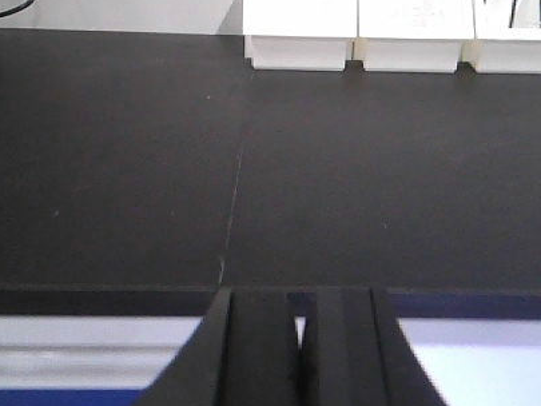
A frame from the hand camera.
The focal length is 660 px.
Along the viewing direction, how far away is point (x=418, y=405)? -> Its depth is about 8.6 centimetres.
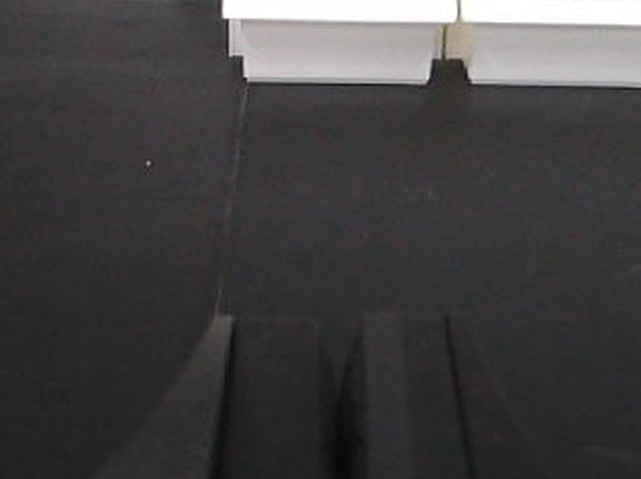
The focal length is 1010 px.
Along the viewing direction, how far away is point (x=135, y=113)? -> Its depth is about 64.2 centimetres.
